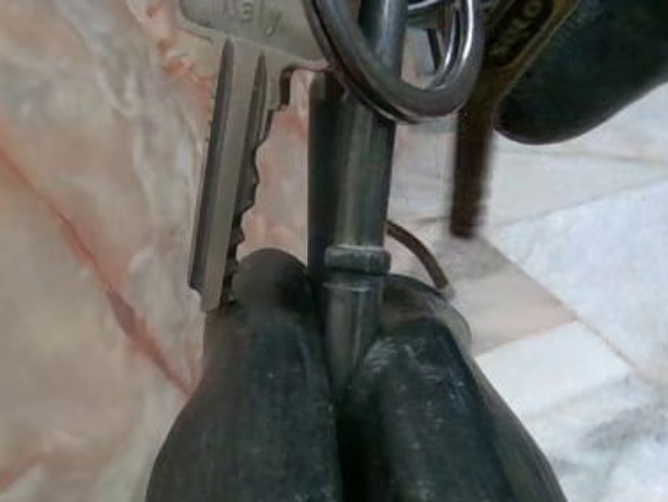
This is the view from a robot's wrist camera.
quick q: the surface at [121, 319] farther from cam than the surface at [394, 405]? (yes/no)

yes

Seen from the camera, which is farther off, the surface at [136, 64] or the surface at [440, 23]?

the surface at [136, 64]

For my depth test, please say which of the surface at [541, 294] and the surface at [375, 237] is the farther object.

the surface at [541, 294]

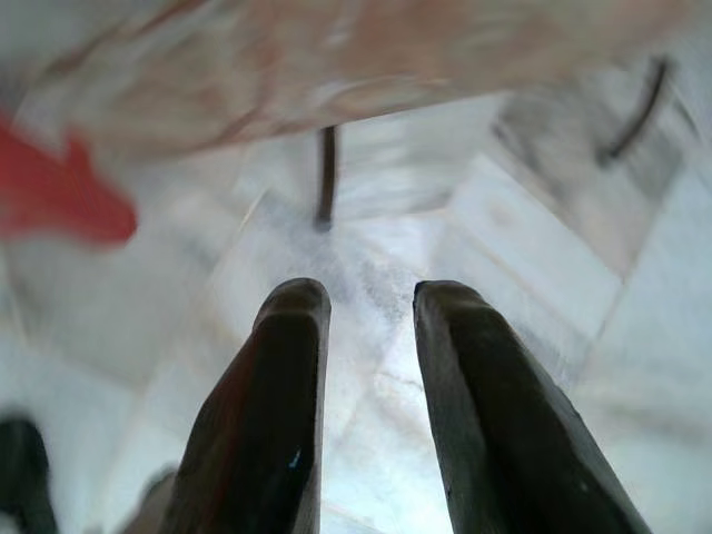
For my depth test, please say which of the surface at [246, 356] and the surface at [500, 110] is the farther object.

the surface at [500, 110]

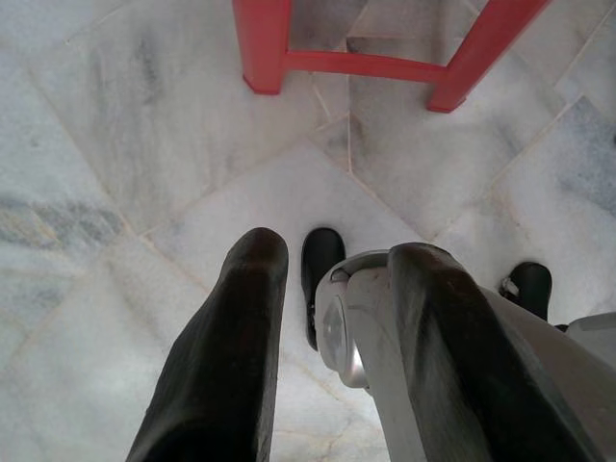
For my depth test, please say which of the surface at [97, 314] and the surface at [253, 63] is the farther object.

the surface at [97, 314]

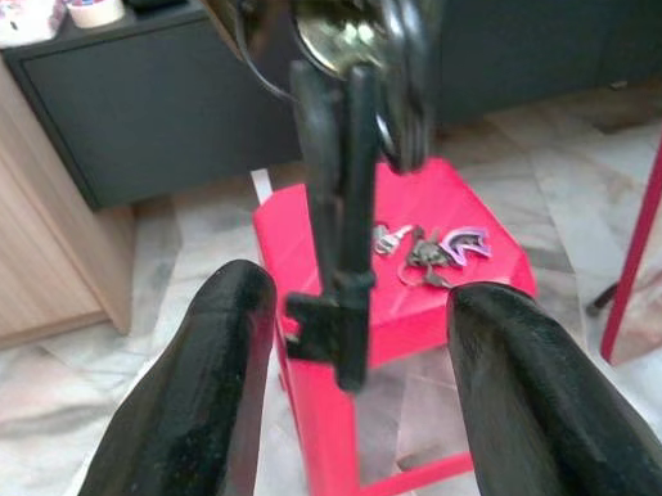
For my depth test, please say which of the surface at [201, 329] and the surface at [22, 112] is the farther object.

the surface at [22, 112]

